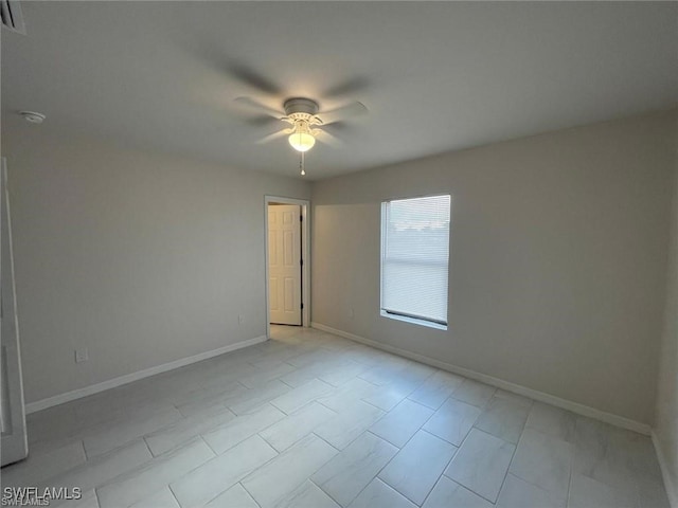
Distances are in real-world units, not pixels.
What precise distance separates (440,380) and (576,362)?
1.18 metres

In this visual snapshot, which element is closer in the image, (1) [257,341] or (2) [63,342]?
(2) [63,342]

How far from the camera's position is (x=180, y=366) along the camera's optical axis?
3.22 meters

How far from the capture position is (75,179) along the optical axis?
8.30 feet

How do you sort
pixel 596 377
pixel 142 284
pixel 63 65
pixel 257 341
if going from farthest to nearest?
pixel 257 341, pixel 142 284, pixel 596 377, pixel 63 65

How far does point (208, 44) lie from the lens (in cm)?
133

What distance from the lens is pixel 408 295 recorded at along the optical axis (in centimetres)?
352

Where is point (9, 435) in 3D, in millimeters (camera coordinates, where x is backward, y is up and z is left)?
(-1766, -1169, 2123)

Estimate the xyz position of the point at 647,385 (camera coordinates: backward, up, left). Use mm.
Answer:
(-2064, -992, -2323)

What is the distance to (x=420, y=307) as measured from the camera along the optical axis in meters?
3.42

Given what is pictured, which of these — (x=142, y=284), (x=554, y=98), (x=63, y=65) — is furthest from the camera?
(x=142, y=284)

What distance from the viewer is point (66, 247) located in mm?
2498

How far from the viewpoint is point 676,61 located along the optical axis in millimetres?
1425

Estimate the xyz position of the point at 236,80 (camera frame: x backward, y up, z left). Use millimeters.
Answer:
(-1629, 1028, 607)

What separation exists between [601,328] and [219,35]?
3.27 metres

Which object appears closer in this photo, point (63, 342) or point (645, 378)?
point (645, 378)

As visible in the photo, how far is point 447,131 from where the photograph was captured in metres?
2.42

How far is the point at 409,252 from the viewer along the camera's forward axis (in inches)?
137

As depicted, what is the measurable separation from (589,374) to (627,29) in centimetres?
241

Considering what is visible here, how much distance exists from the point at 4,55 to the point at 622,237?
4040 mm

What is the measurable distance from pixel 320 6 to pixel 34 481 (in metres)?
3.01

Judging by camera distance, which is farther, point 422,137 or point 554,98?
point 422,137

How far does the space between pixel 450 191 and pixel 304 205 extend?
2371 mm
